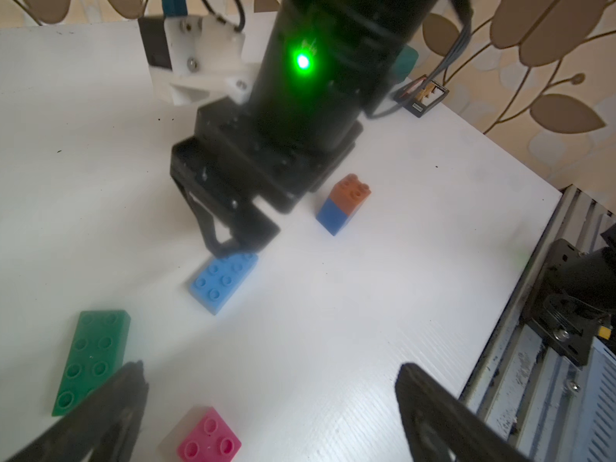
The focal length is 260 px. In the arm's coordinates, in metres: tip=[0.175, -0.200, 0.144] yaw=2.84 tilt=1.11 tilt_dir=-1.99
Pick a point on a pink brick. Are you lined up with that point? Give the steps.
Pink brick: at (209, 438)
Spot straight below the gripper: (232, 404)
Gap right in the picture ≈ -0.015 m
Gap up in the picture ≈ -0.019 m
Picture right, in the arm's axes = (cos(yaw), sin(yaw)) = (cos(2.84), sin(2.84)) = (-0.955, 0.297)
Picture up, in the arm's axes = (-sin(yaw), cos(yaw)) = (-0.297, -0.955)
Move = gap right × picture right + gap up × picture up = -0.015 × (-0.955, 0.297) + (-0.019) × (-0.297, -0.955) = (0.020, 0.014) m
Target = tip + move = (0.175, -0.200) + (0.020, 0.014) = (0.195, -0.186) m
Length of the move = √(0.020² + 0.014²) = 0.024 m
Lined up (within 0.02 m)? 0.024 ≥ 0.02, so no
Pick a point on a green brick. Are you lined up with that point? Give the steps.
Green brick: at (91, 360)
Spot straight below the gripper: (232, 404)
Gap right in the picture ≈ -0.102 m
Gap up in the picture ≈ 0.022 m
Picture right, in the arm's axes = (cos(yaw), sin(yaw)) = (cos(2.84), sin(2.84)) = (-0.955, 0.297)
Picture up, in the arm's axes = (-sin(yaw), cos(yaw)) = (-0.297, -0.955)
Move = gap right × picture right + gap up × picture up = -0.102 × (-0.955, 0.297) + 0.022 × (-0.297, -0.955) = (0.091, -0.051) m
Target = tip + move = (0.175, -0.200) + (0.091, -0.051) = (0.266, -0.251) m
Length of the move = √(0.091² + (-0.051)²) = 0.104 m
Lined up (within 0.02 m)? 0.104 ≥ 0.02, so no
